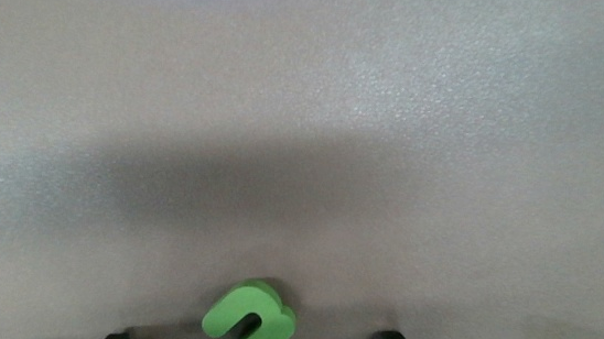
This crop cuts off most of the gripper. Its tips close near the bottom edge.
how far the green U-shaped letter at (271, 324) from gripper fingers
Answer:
34 mm
